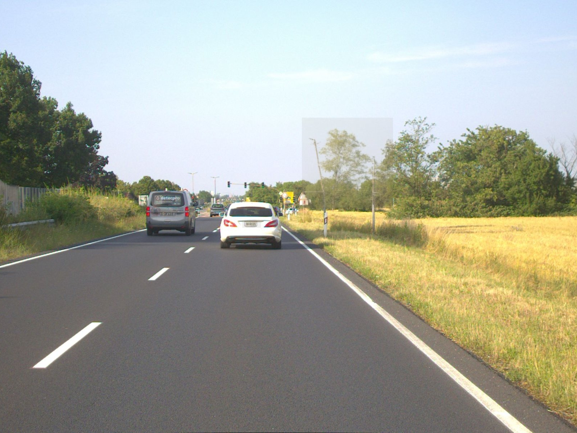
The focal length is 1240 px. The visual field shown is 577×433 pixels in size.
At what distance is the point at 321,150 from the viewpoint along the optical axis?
60903 mm

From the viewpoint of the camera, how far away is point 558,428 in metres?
8.27

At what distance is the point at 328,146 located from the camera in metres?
61.2

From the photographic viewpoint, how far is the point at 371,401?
9.45 m

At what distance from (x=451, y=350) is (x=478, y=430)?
435 centimetres

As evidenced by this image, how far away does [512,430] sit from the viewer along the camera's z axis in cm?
833

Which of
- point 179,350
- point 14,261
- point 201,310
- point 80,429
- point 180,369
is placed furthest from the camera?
point 14,261

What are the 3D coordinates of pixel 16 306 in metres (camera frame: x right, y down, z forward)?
(-3.82, 1.25, 17.27)

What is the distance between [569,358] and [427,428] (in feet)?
12.8

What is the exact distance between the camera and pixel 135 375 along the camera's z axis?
10599mm

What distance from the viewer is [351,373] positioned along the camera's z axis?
11.0 metres

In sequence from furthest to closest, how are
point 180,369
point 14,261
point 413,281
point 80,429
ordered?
point 14,261 → point 413,281 → point 180,369 → point 80,429

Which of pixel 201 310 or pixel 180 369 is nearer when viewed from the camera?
pixel 180 369

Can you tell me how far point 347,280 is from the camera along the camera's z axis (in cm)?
2324

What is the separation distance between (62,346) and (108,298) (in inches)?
249

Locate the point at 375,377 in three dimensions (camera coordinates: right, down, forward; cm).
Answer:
(75, 137, 1062)

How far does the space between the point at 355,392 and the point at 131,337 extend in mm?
4496

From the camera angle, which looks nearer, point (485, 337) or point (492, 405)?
point (492, 405)

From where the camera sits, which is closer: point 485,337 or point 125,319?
point 485,337

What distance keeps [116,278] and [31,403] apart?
14586 millimetres

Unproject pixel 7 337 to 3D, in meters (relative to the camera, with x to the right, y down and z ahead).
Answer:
(-3.08, 1.32, 13.52)

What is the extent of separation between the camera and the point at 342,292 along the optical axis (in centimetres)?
2016

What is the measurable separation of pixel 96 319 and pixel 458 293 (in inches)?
288
